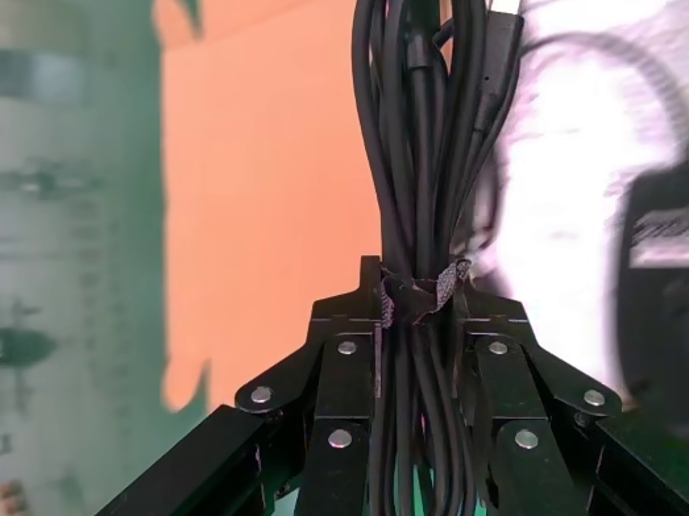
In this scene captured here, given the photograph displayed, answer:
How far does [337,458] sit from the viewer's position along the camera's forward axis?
0.296ft

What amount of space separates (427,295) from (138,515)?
82 mm

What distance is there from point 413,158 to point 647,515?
9.0 centimetres

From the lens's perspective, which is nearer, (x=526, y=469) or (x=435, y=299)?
(x=526, y=469)

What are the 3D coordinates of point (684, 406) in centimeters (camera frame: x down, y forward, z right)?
(5.1, 18.7, 11.6)

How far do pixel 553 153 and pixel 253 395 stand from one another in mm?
170

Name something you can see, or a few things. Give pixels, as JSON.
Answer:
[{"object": "data cable", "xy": [418, 113]}]

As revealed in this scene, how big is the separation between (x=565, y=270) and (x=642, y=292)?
0.034 metres

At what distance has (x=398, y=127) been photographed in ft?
0.451

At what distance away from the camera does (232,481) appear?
0.315ft

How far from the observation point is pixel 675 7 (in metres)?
0.194

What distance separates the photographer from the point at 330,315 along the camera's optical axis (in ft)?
0.459

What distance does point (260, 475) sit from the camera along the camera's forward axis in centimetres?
10.3

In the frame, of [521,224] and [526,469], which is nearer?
[526,469]

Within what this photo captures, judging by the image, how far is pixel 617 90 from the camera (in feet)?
0.685

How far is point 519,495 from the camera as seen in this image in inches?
3.18

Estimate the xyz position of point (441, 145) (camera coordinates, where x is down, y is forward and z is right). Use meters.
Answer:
(-0.027, 0.139, 0.024)
